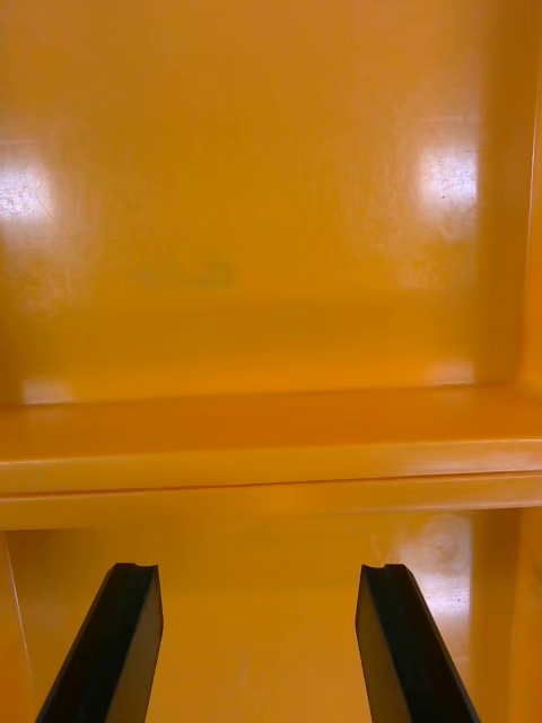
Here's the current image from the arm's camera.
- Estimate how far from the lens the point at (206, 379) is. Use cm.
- 24.1cm.
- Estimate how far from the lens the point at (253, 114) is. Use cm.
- 21.4cm.
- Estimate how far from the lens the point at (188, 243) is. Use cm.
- 22.6cm.
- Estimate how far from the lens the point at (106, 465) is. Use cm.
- 18.3cm.
